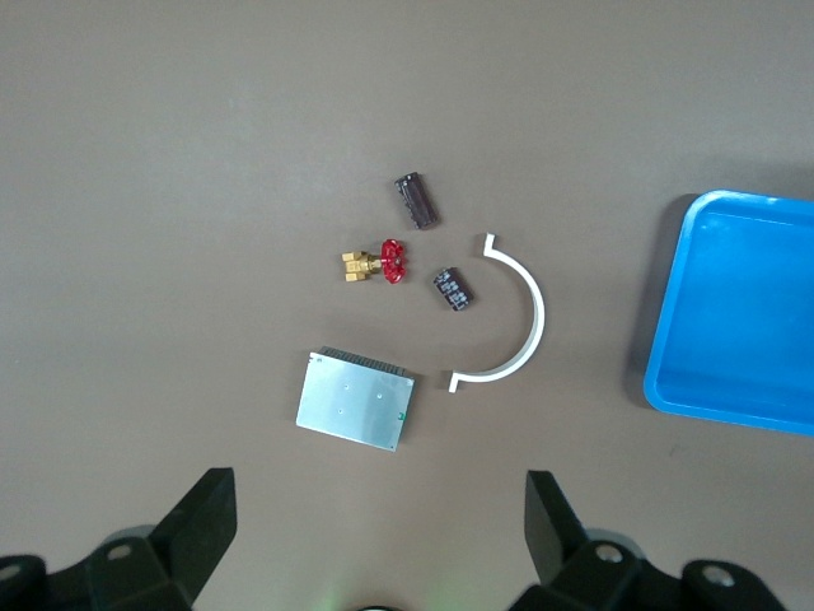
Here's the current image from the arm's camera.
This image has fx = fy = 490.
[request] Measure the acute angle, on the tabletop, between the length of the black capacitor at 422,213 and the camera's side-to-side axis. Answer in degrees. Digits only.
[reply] 64
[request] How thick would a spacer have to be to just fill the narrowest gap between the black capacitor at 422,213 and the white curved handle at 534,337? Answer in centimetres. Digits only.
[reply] 6.0
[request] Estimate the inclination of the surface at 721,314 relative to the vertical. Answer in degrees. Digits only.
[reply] 90
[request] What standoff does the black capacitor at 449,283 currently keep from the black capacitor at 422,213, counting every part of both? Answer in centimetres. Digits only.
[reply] 5.3
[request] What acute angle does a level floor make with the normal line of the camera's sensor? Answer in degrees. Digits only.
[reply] 79
